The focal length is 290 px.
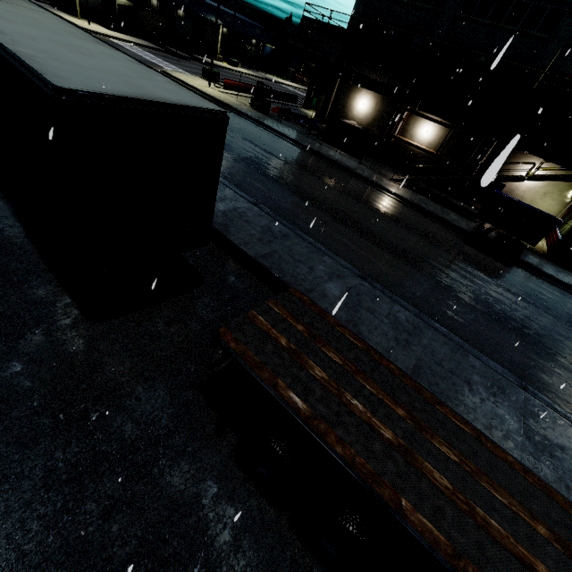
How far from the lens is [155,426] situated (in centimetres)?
464

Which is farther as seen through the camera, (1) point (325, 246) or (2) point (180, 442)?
(1) point (325, 246)

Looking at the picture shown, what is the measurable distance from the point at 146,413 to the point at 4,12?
8.80 meters

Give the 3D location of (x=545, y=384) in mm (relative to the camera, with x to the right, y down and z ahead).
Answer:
(7497, 2852, 8258)

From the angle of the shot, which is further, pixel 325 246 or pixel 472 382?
pixel 325 246

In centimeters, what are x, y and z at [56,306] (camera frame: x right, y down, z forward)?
(-461, 40, 575)

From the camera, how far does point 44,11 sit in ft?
26.9

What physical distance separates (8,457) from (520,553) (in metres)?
6.31

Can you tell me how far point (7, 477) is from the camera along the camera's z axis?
3.49 m

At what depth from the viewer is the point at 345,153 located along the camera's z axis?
24.5m

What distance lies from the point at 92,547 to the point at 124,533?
0.34m

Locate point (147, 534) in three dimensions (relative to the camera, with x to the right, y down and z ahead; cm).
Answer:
(-177, 319, 367)

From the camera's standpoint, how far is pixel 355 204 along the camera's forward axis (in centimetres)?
1542

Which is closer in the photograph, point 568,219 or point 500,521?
point 500,521

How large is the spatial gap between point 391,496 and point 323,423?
1.07 m

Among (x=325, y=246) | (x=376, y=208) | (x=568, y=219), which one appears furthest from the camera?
(x=568, y=219)

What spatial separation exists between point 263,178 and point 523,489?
546 inches

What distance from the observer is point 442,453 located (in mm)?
3975

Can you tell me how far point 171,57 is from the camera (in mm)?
39406

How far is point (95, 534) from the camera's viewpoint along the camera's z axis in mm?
3441

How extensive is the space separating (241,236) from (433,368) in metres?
6.43

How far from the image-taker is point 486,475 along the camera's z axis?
154 inches

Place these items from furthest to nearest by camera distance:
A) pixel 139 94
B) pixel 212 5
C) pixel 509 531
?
pixel 212 5, pixel 139 94, pixel 509 531
